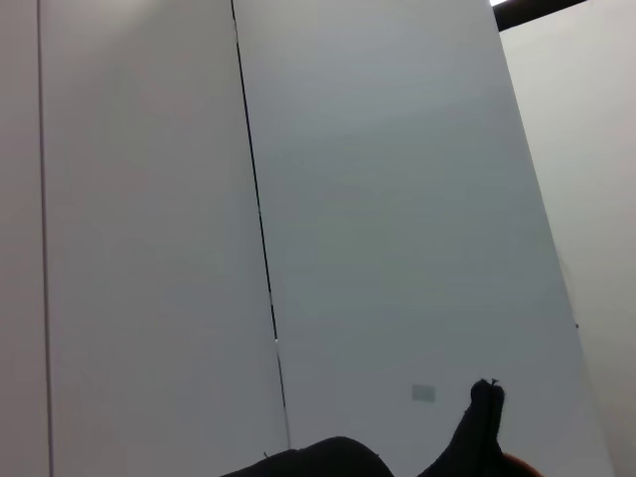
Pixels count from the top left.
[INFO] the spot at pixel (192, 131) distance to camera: 0.809 m
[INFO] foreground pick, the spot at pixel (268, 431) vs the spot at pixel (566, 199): The spot at pixel (268, 431)
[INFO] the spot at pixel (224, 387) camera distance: 0.707 m
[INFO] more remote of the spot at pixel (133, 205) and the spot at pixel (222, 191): The spot at pixel (222, 191)
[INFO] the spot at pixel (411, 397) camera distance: 0.800 m
